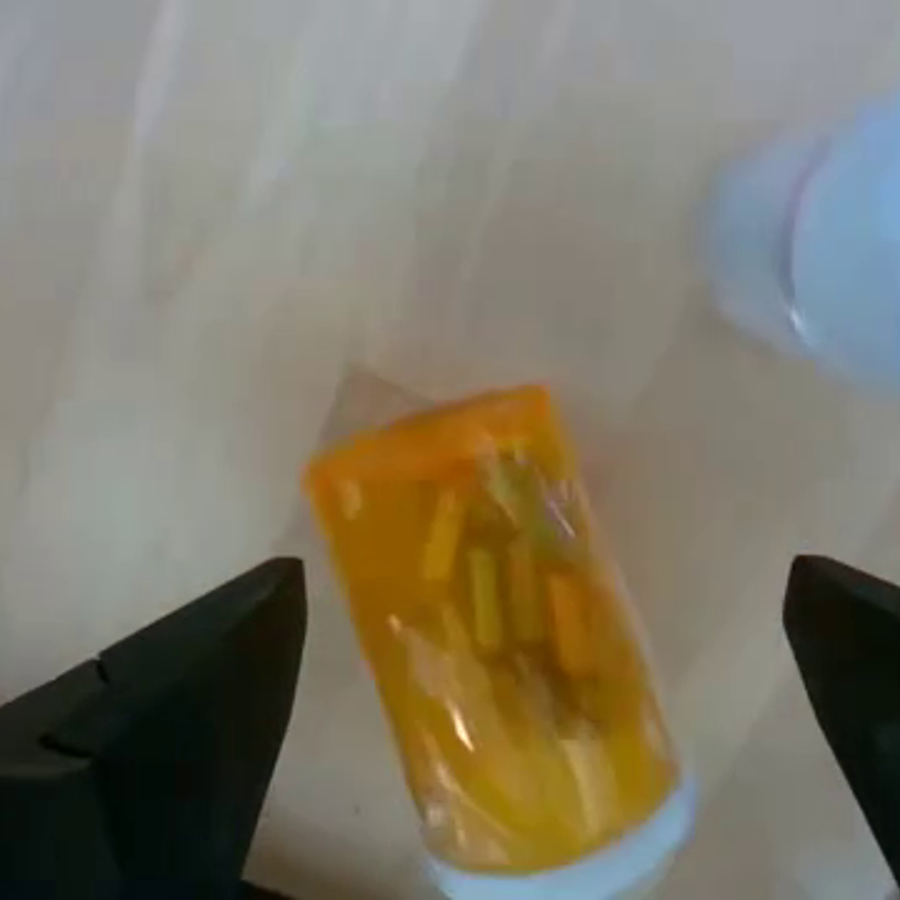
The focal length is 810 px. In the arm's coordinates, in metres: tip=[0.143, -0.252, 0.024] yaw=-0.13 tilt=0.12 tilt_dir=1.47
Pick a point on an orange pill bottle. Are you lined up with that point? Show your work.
Orange pill bottle: pixel (503, 636)
Spot straight below the gripper: (537, 598)
Gap right in the image ≈ -0.004 m
Gap up in the image ≈ -0.005 m
Image right, in the arm's axes = (cos(yaw), sin(yaw)) = (cos(-0.13), sin(-0.13)) = (0.992, -0.130)
Image up, in the arm's axes = (-sin(yaw), cos(yaw)) = (0.130, 0.992)
Move = gap right × image right + gap up × image up = -0.004 × (0.992, -0.130) + (-0.005) × (0.130, 0.992) = (-0.005, -0.004) m
New position = tip + move = (0.143, -0.252) + (-0.005, -0.004) = (0.138, -0.256) m
Distance to move = √((-0.005)² + (-0.004)²) = 0.006 m
Lined up (within 0.02 m)? 0.006 < 0.02, so yes
